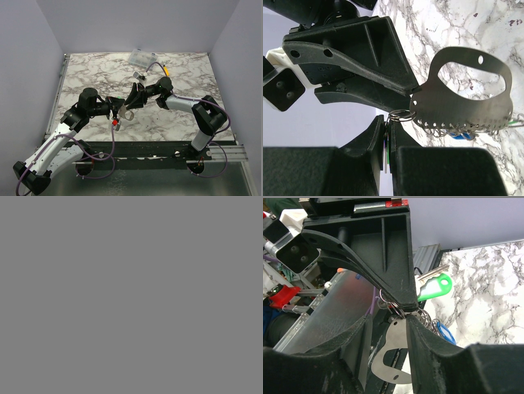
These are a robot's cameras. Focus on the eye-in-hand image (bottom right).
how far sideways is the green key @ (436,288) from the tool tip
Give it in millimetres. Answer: 40 mm right
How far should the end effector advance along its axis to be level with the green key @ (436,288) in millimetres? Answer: 9 mm
